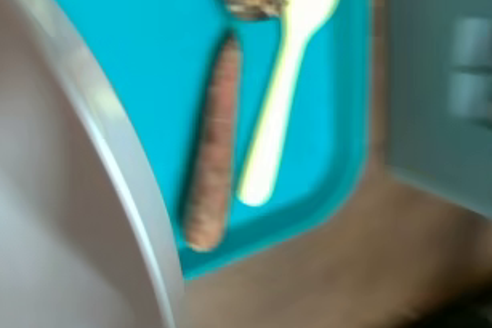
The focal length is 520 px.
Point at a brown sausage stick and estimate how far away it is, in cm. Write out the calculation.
Pixel: (205, 218)
Edges: (201, 251), (232, 34)
Span in the image = sqrt((232 - 201)^2 + (251 - 34)^2) = 219 px
Real span ≈ 12.2 cm
Depth = focal length * real span / span in the image = 520 * 12.2 / 219 = 29.0 cm
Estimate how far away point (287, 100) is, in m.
0.311
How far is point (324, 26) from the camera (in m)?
0.307
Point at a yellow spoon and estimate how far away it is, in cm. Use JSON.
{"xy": [313, 0], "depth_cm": 28.4}
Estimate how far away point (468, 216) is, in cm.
45.2
